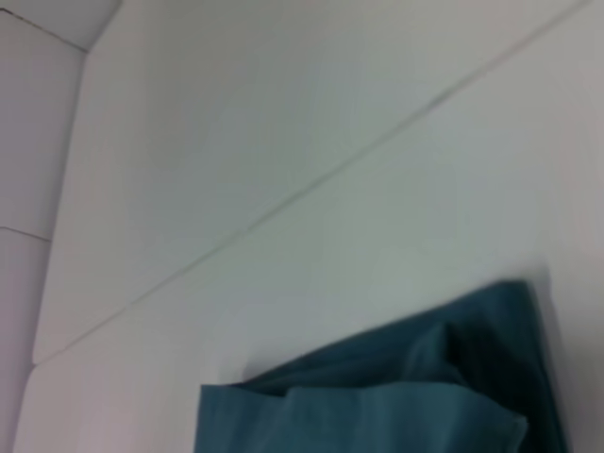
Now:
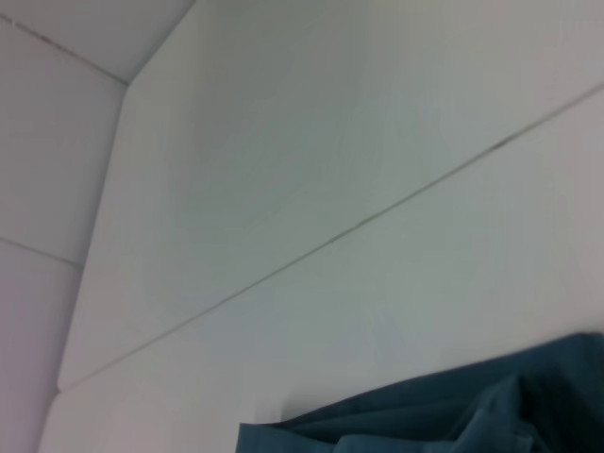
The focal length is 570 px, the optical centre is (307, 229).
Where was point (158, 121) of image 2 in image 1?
[117, 90]
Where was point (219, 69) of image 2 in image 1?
[175, 35]
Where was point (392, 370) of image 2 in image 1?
[341, 326]
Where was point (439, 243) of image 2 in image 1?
[383, 203]
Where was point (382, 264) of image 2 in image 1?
[332, 226]
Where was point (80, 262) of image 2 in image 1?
[48, 237]
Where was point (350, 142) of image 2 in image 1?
[301, 106]
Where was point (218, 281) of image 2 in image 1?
[181, 250]
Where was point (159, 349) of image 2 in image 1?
[128, 318]
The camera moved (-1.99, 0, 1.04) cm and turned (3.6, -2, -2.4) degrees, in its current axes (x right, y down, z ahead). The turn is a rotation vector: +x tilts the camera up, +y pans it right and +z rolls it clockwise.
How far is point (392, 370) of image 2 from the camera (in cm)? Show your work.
Match in image 1: (341, 326)
Lens distortion: small
Corrected for the turn = (341, 326) rotated by (-3.6, 2, 2.4) degrees = (357, 365)
Shift in x = 357 − 392 = -35 px
Pixels from centre = 357 − 307 = 50 px
Depth = (focal length × move right − pixels from centre × move ahead) / shift = (570 × (-1.99) − 50 × 1.04) / (-35) = (-1134.3 − 52) / (-35) = -1186.3 / (-35) = 33.9 cm
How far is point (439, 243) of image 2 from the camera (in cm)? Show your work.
Match in image 1: (383, 203)
Lens distortion: small
Corrected for the turn = (383, 203) rotated by (-3.6, 2, 2.4) degrees = (404, 242)
Shift in x = 404 − 439 = -35 px
Pixels from centre = 404 − 307 = 97 px
Depth = (focal length × move right − pixels from centre × move ahead) / shift = (570 × (-1.99) − 97 × 1.04) / (-35) = (-1134.3 − 100.88) / (-35) = -1235.18 / (-35) = 35.3 cm
